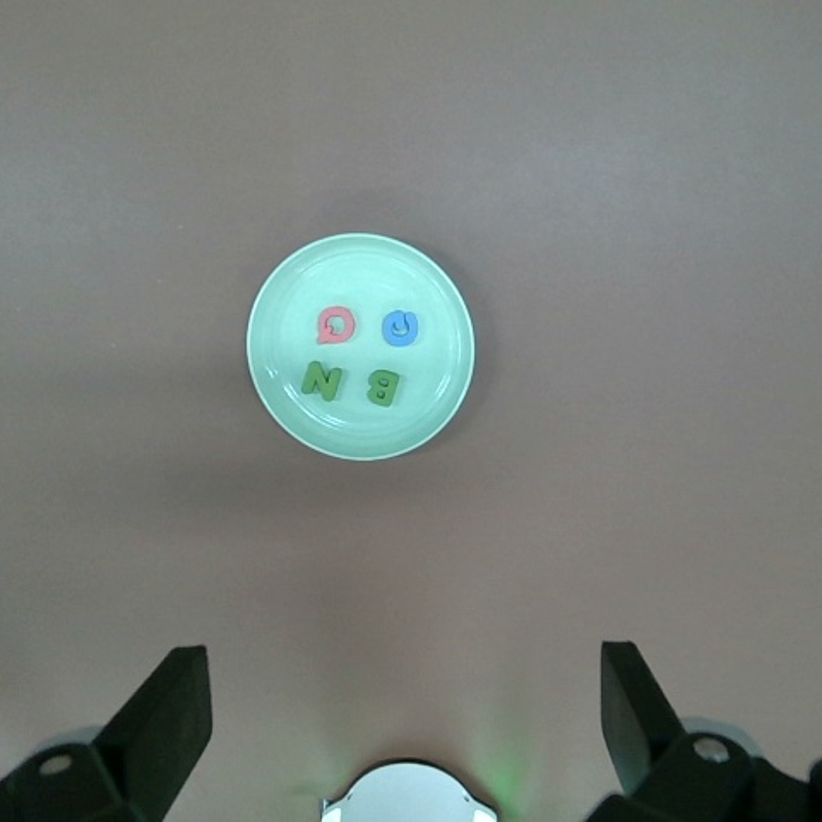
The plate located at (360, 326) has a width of 20 cm.
